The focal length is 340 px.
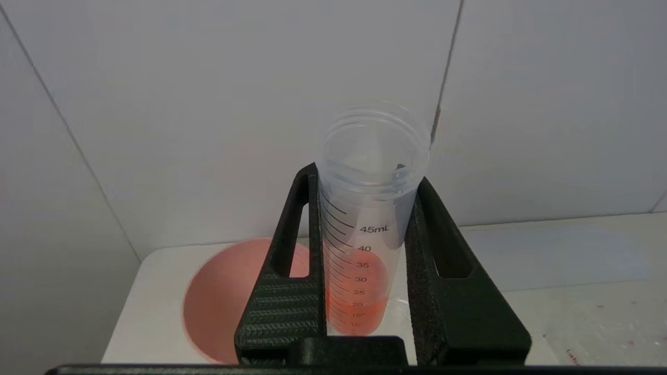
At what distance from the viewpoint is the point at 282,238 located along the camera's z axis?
0.305 feet

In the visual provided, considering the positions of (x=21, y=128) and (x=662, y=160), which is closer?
(x=21, y=128)

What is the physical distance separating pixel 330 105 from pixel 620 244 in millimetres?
464

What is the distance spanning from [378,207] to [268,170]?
1.080ft

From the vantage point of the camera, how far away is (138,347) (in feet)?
1.23

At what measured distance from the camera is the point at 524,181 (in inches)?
18.83

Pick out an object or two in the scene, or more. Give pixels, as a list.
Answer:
- clear graduated red tube (365, 235)

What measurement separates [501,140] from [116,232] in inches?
20.17

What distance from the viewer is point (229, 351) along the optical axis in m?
0.35

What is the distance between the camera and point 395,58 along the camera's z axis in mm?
345

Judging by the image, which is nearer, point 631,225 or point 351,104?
point 351,104

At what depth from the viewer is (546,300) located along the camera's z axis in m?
0.41

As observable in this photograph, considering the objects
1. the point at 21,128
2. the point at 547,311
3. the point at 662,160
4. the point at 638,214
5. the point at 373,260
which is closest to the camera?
the point at 373,260

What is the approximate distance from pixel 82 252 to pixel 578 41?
0.65 meters

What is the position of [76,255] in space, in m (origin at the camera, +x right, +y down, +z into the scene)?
(-0.339, 0.094, 0.445)

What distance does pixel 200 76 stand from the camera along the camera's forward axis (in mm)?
331

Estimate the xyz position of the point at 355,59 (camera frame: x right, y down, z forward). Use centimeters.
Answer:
(2.5, -12.8, 34.0)

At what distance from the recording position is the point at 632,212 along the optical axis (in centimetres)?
54.2
